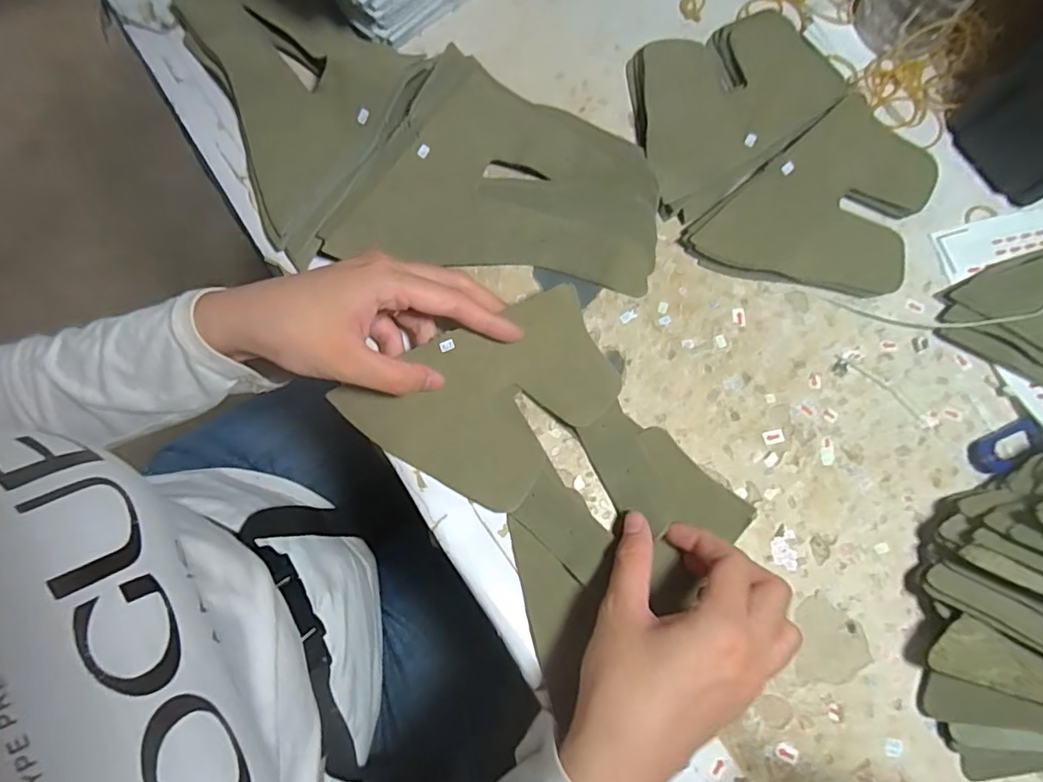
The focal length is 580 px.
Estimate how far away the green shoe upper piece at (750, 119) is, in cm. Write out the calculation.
Edges: (662, 208), (834, 68)
Real span ≈ 14.4 cm
Apparent span = √((834 - 662)² + (208 - 68)²) = 222 px
Distance = focal length · real span / apparent span = 580 · 14.4 / 222 = 37.6 cm
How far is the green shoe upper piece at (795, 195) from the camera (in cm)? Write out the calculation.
Edges: (718, 270), (888, 126)
Real span ≈ 13.8 cm
Apparent span = √((888 - 718)² + (270 - 126)²) = 223 px
Distance = focal length · real span / apparent span = 580 · 13.8 / 223 = 35.9 cm
